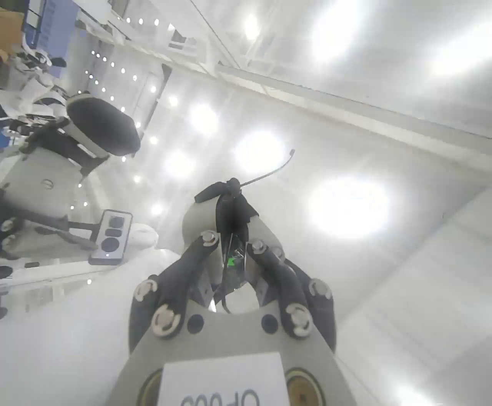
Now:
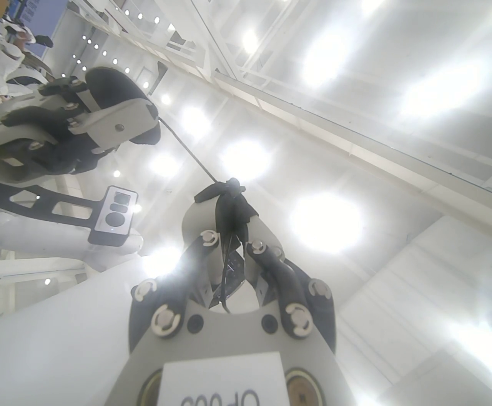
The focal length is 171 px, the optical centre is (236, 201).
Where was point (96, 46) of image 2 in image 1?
[104, 58]
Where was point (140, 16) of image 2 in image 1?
[140, 21]
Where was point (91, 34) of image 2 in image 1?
[99, 48]
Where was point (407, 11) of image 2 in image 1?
out of view
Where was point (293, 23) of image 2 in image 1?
out of view
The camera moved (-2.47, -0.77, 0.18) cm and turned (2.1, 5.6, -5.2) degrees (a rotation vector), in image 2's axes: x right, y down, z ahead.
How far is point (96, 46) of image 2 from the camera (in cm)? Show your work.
Same point in image 1: (104, 58)
Lens distortion: small
Without the rotation = (104, 58) rotated by (-2.1, -5.6, 5.2) degrees = (95, 45)
Parallax in x = 95 − 96 = -1 px, too small to triangulate
Estimated depth ≈ 557.4 cm
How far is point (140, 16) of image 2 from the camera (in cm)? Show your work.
Same point in image 1: (140, 21)
Lens distortion: small
Without the rotation = (140, 21) rotated by (-2.1, -5.6, 5.2) degrees = (138, 16)
Parallax in x = 138 − 140 = -2 px, too small to triangulate
Estimated depth ≈ 476.1 cm
